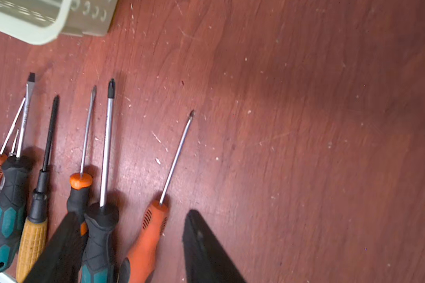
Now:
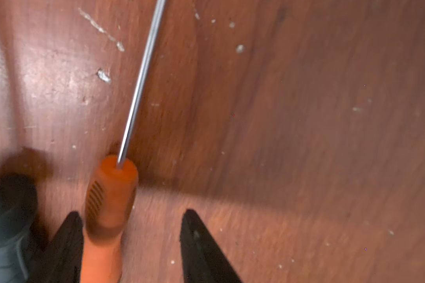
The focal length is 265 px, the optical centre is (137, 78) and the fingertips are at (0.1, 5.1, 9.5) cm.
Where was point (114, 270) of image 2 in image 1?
[151, 262]
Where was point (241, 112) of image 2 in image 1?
[218, 188]
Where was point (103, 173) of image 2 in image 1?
[152, 206]
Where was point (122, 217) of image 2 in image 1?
[159, 232]
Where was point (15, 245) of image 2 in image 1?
[107, 235]
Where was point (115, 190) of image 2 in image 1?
[158, 216]
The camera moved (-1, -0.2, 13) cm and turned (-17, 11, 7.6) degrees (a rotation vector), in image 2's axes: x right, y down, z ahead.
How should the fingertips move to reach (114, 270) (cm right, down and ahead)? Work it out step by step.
In image 1: (151, 262)
Lens distortion: small
Corrected for the turn = (151, 262) rotated by (17, -11, -7.6) degrees = (118, 163)
Disparity in y = 163 - 270 = -107 px
Pixels from centre = 163 - 78 = 85 px
Depth = (focal length * move down - pixels from centre * move ahead) / disparity = (265 * (-0.2) - 85 * 13) / (-107) = (-53 - 1105) / (-107) = -1158 / (-107) = 10.8 cm
Right of the camera ~ -0.9 cm
Down from the camera ~ 7.4 cm
From the fingertips = (right, down, depth) - fingertips = (-0.9, 7.4, 10.8) - (0.1, 5.1, 9.5) = (-1.0, 2.3, 1.3) cm
Is that point where the fingertips would close? no
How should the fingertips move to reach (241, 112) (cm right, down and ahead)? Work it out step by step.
In image 1: (218, 188)
Lens distortion: small
Corrected for the turn = (218, 188) rotated by (17, -11, -7.6) degrees = (169, 94)
Disparity in x = 169 - 241 = -72 px
Pixels from centre = 169 - 137 = 32 px
Depth = (focal length * move right - pixels from centre * move ahead) / disparity = (265 * (-1) - 32 * 13) / (-72) = (-265 - 416) / (-72) = -681 / (-72) = 9.5 cm
Right of the camera = (x - centre x) * depth / focal length = (241 - 137) * 9.5 / 265 = 3.7 cm
Down from the camera = (y - centre y) * depth / focal length = (112 - 78) * 9.5 / 265 = 1.2 cm
From the fingertips = (right, down, depth) - fingertips = (3.7, 1.2, 9.5) - (0.1, 5.1, 9.5) = (3.6, -3.9, 0.0) cm
Is that point where the fingertips would close? no
